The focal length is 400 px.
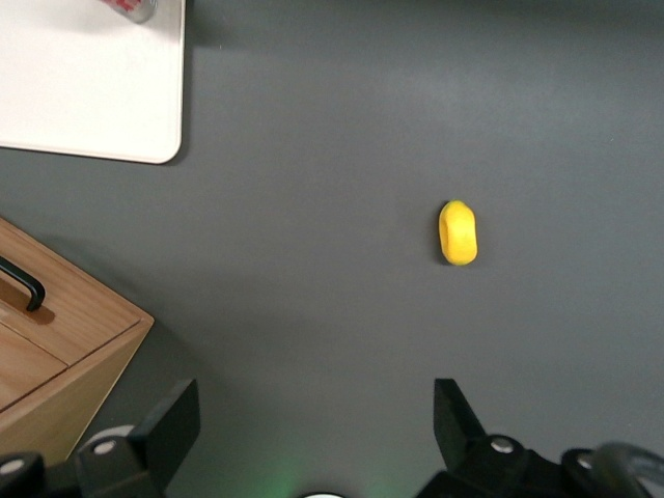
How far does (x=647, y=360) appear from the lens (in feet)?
1.916

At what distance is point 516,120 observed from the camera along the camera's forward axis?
0.520 meters

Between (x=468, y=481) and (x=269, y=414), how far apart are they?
1.940 feet

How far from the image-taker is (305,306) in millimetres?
580

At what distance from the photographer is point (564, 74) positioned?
50.7 centimetres

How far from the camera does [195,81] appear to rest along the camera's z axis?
20.50 inches

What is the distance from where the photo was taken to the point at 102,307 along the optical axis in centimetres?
53.7

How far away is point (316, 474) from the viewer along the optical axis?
2.094 feet

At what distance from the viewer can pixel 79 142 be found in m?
0.539

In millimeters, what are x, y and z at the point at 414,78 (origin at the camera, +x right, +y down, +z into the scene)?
(100, -221, 513)

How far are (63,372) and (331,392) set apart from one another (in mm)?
349

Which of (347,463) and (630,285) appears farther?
(347,463)

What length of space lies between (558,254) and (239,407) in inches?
20.56

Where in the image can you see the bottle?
[133, 9]

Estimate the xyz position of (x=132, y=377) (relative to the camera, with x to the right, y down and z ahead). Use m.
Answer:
(-0.315, 0.197, 0.612)

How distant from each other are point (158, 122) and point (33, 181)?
200 mm

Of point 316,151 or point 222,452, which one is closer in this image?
point 316,151

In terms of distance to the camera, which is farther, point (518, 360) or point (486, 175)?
point (518, 360)
